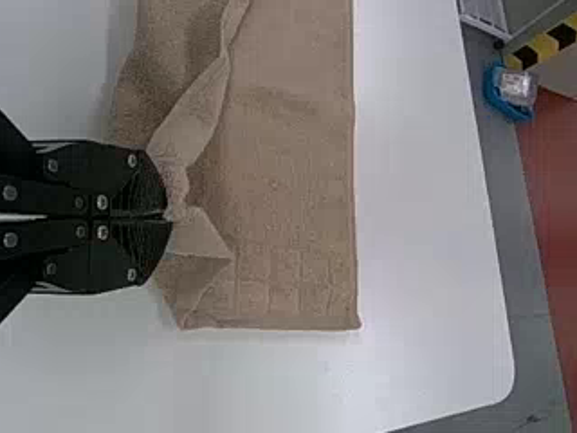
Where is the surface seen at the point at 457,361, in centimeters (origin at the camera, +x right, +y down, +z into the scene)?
(17.8, 15.3, 40.6)

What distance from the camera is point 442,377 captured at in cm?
39.2

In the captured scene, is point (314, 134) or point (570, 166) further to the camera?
point (570, 166)

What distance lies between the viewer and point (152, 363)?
273mm

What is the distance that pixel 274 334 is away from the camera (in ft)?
1.046

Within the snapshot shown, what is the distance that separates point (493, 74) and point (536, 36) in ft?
1.018

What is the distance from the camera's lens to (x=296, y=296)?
0.334 meters

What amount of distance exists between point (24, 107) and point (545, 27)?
239.5cm

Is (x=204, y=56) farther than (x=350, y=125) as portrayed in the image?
No

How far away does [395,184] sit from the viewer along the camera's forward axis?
418 millimetres

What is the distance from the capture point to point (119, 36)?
31.2 cm

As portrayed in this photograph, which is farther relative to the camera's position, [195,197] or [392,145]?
[392,145]

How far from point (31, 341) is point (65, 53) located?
0.202 metres

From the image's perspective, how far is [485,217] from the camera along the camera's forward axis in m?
0.479

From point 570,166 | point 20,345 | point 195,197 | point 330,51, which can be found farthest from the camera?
point 570,166

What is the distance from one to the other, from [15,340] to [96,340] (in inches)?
1.74

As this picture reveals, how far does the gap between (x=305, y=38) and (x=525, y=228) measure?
192.6 centimetres

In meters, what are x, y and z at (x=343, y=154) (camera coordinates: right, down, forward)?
(0.055, -0.062, 0.390)

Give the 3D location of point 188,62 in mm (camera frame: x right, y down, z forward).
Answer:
(-81, -126, 321)

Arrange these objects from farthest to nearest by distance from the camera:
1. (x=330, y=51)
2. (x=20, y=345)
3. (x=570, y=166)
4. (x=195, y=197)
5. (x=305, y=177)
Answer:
1. (x=570, y=166)
2. (x=330, y=51)
3. (x=305, y=177)
4. (x=195, y=197)
5. (x=20, y=345)

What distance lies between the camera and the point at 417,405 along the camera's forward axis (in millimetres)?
370

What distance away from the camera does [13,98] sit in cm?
26.8

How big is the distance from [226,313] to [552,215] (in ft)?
7.544
